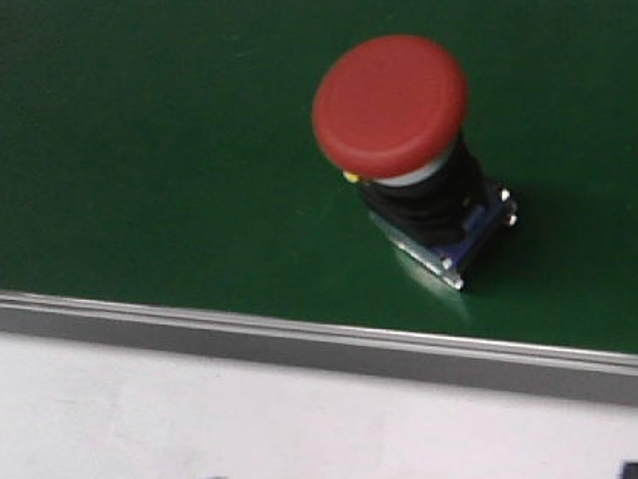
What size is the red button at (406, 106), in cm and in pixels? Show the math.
True span ~ 3.6 cm
Edge pixels: (314, 106), (465, 106)
Span in pixels = 465 - 314 = 151 px
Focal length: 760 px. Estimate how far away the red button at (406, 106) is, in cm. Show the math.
Depth = focal length * true span / span in pixels = 760 * 3.6 / 151 = 18.1 cm
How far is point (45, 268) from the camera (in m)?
0.286
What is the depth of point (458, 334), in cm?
23.8
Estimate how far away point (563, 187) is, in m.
0.243
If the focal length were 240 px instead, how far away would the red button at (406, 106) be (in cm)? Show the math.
Depth = focal length * true span / span in pixels = 240 * 3.6 / 151 = 5.7 cm
